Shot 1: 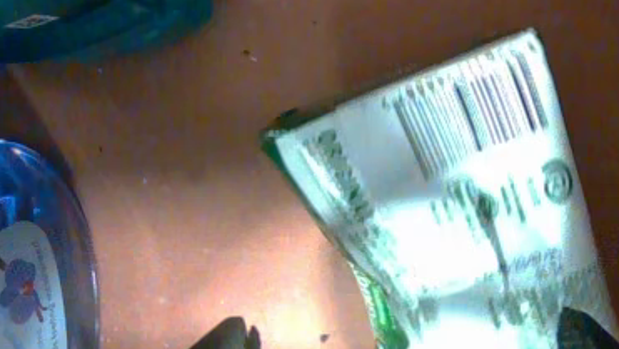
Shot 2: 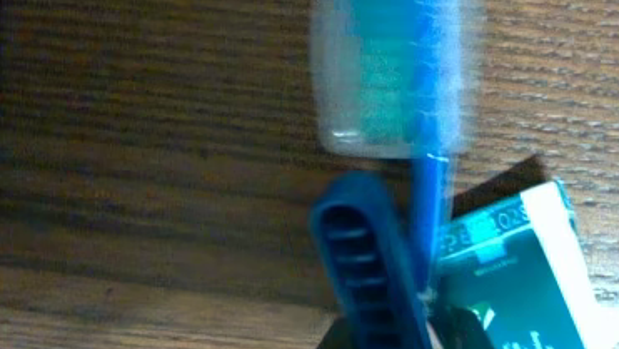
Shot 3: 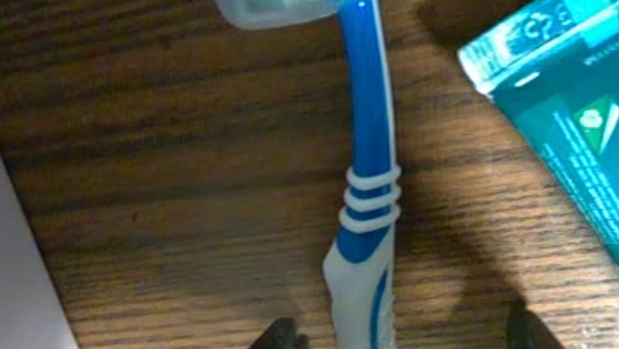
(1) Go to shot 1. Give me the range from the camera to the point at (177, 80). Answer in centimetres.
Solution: 13.8 centimetres.
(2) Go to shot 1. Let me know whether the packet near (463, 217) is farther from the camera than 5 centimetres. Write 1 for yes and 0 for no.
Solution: 1
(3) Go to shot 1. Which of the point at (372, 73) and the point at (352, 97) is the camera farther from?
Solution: The point at (372, 73).
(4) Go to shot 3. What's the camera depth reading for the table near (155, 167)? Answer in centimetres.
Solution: 10.5 centimetres.
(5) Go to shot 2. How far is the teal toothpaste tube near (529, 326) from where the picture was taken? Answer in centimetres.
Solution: 9.4 centimetres.
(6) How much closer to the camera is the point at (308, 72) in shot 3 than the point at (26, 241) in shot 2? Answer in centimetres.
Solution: 2.6 centimetres.
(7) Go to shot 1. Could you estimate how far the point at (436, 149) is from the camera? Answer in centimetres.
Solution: 9.3 centimetres.
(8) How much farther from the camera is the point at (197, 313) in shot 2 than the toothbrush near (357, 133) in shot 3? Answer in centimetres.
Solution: 2.9 centimetres.
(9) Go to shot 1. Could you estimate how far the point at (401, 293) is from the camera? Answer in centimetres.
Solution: 10.4 centimetres.
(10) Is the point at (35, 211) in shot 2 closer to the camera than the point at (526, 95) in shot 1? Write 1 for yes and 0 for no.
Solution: 0
